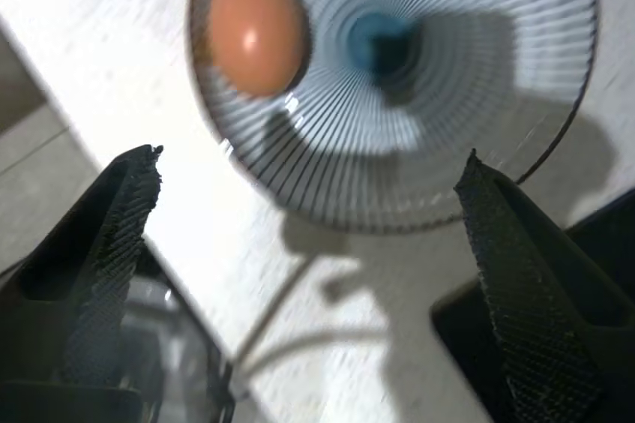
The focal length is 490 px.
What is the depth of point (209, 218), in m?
0.246
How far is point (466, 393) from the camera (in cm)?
24.9
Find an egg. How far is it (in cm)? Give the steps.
Position in the image: (256, 14)
Edges: (208, 31), (304, 31)
Size in pixels = 304 - 208 = 96 px
True size ≈ 4.0 cm
Depth = focal length · true size / size in pixels = 490 · 4.0 / 96 = 20.4 cm
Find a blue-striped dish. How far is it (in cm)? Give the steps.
Position in the image: (452, 3)
Edges: (194, 77), (588, 77)
Size in pixels = 588 - 194 = 394 px
True size ≈ 17.7 cm
Depth = focal length · true size / size in pixels = 490 · 17.7 / 394 = 22.0 cm
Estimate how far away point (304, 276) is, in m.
0.247
